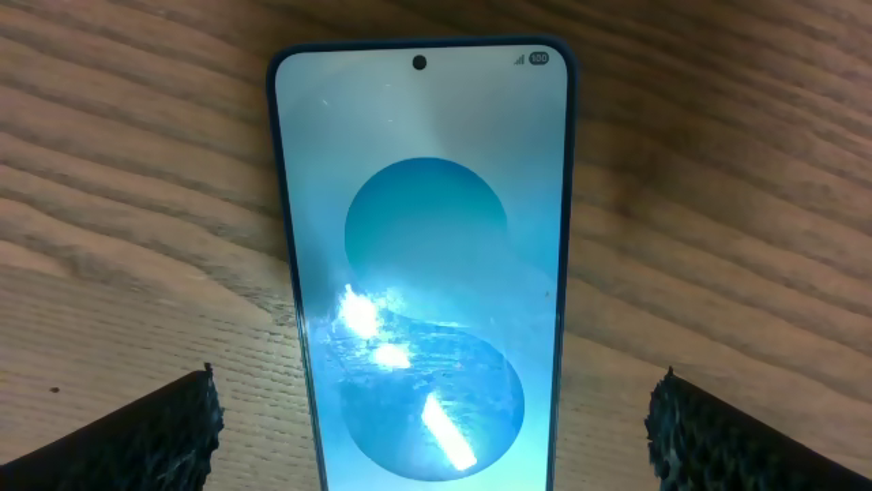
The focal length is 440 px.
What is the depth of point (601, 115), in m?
0.117
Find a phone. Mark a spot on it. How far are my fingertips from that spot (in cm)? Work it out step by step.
Where the fingertips would meet: pixel (435, 403), depth ≈ 9.5 cm
Phone: pixel (425, 124), depth ≈ 10.8 cm
Forward = object depth - fingertip depth = 10.8 - 9.5 = 1.3 cm
Right of the fingertips ≈ -0.2 cm
Down from the fingertips ≈ -6.3 cm
Total distance = √(forward² + right² + down²) = √(1.3² + (-0.2)² + (-6.3)²) = 6.4 cm
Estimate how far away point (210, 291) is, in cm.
13.0
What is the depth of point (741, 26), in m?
0.112
